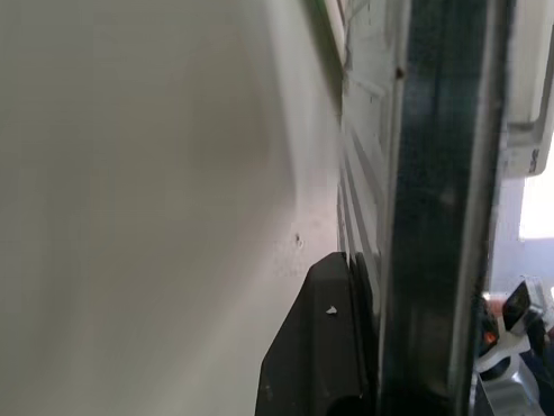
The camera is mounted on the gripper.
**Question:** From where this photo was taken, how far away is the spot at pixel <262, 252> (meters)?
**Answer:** 0.234 m

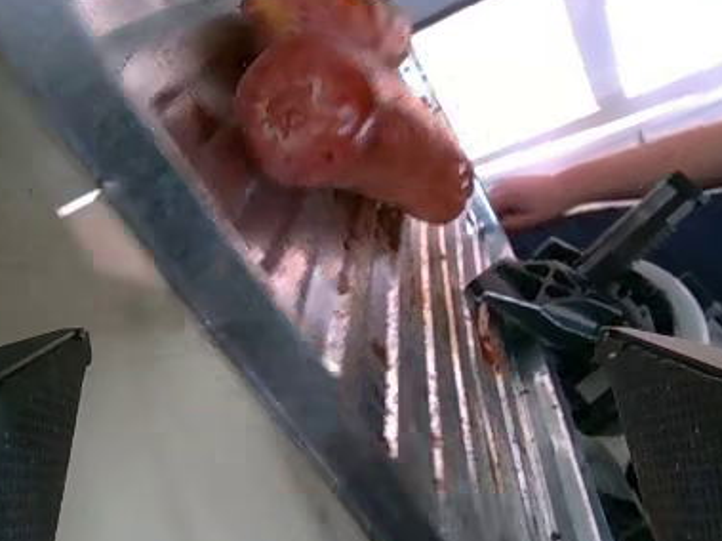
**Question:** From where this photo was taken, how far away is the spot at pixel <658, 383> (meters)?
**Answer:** 0.094 m

